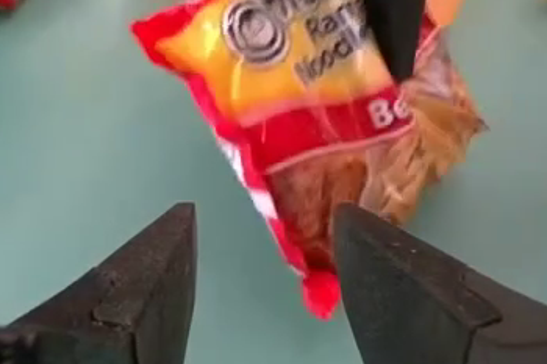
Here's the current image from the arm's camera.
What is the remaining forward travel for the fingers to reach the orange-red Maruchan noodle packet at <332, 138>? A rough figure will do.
about 5 centimeters
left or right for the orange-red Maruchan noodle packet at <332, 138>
right
